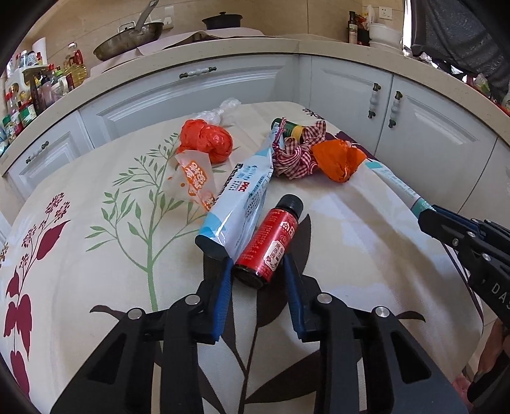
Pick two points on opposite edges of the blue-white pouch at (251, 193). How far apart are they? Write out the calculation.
Actual size ≈ 3.2 cm
Edges: (228, 180), (264, 201)
Apparent size = √((264 - 228)² + (201 - 180)²) = 42 px
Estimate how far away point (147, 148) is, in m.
0.261
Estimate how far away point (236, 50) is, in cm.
45.3
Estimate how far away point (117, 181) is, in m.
0.207
